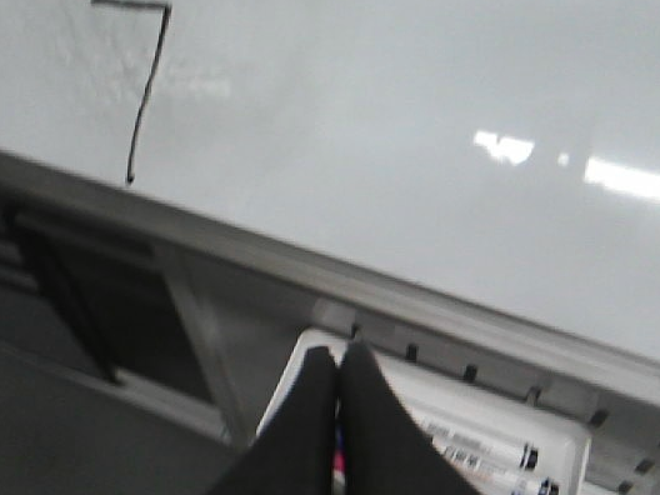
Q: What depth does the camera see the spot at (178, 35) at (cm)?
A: Looks like 29.9 cm.
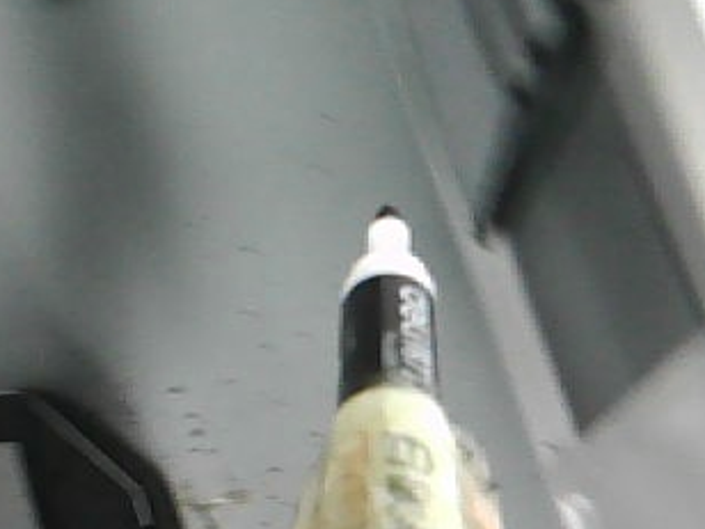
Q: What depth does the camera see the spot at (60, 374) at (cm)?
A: Looks like 111.5 cm.
